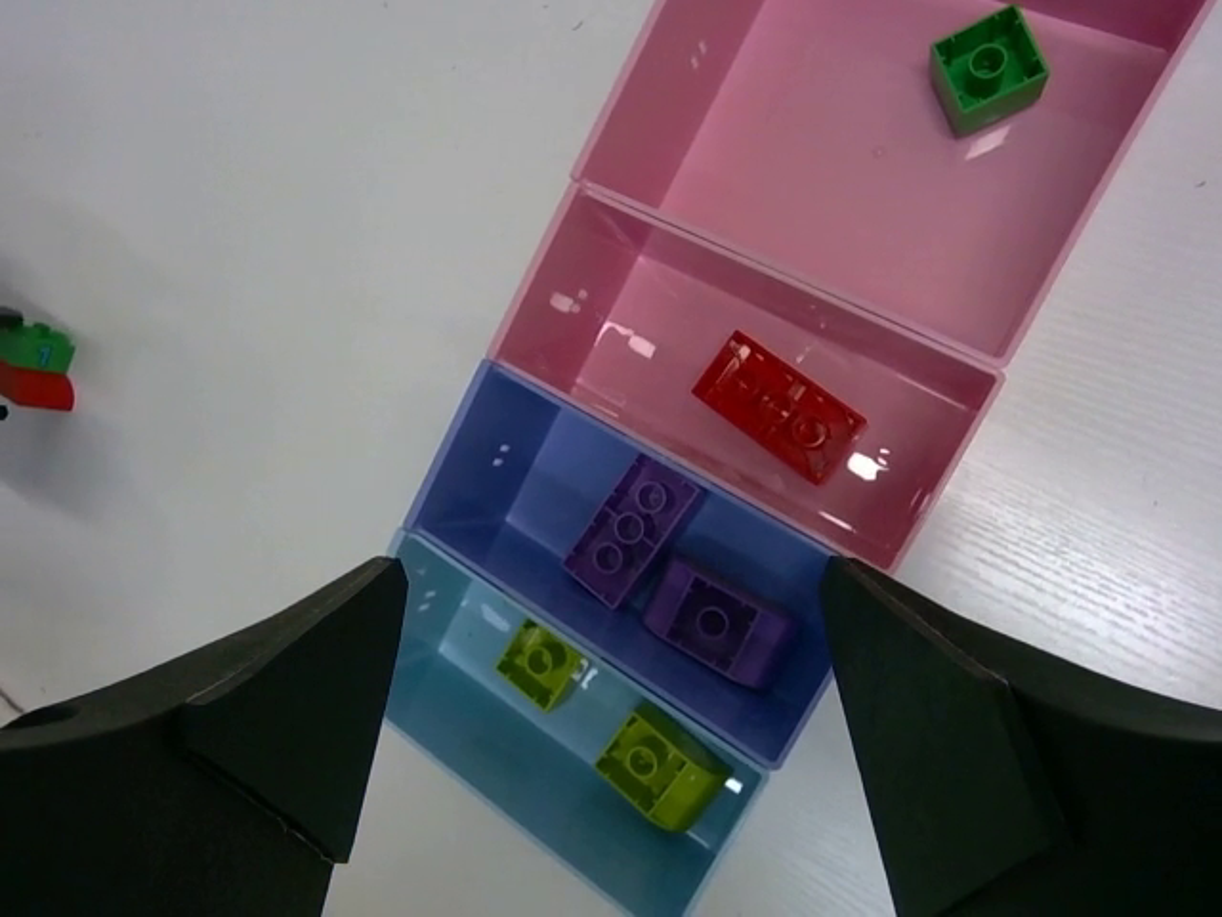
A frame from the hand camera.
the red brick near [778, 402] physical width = 3 cm
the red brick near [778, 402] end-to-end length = 7 cm
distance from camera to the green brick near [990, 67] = 29 cm
